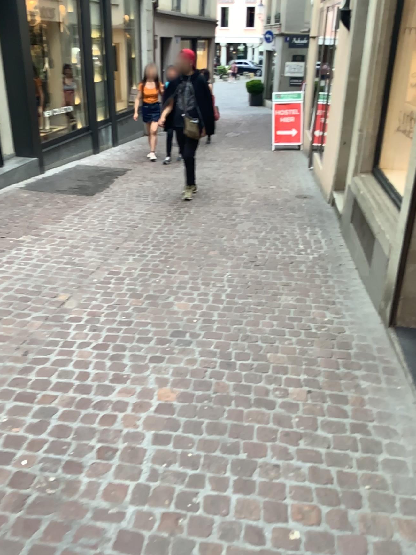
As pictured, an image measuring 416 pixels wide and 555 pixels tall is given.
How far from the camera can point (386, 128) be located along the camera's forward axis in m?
4.58

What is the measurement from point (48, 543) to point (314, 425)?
1186 millimetres

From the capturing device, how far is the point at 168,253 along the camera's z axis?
14.8ft

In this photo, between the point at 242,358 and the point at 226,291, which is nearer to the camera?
the point at 242,358

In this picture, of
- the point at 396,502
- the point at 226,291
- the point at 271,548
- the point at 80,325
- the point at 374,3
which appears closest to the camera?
the point at 271,548

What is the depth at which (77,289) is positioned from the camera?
371cm

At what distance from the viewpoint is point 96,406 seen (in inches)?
94.8

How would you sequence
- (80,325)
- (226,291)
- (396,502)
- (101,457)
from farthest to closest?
(226,291), (80,325), (101,457), (396,502)

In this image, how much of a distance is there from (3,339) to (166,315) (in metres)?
1.01

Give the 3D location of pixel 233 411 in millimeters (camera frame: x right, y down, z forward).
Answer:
(118, 626, 2387)

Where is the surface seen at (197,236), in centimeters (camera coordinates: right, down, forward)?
(-10, -40, 495)

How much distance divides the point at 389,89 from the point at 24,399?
3912 mm

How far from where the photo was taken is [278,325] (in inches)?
126

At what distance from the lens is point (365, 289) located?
3.71m

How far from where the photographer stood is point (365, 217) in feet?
13.6

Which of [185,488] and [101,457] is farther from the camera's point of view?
[101,457]

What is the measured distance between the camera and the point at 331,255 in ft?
14.6

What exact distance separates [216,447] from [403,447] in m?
0.78

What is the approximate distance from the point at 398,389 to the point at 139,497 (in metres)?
1.38

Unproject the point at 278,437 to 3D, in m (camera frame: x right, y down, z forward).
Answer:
(0.31, 0.69, 2.21)

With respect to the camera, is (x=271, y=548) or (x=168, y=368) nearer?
(x=271, y=548)

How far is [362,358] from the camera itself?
2818mm

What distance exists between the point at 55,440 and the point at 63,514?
0.42 metres
